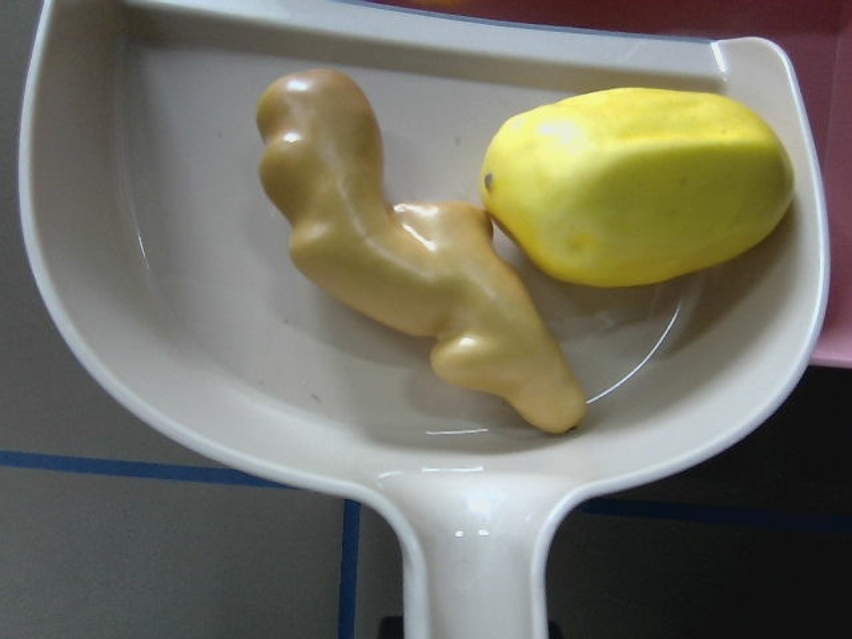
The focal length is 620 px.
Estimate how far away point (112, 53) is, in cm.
19.6
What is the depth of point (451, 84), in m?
0.215
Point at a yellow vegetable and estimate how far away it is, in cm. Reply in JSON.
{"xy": [639, 185], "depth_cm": 17.9}
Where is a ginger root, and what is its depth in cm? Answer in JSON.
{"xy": [414, 252], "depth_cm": 18.1}
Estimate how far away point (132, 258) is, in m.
0.192
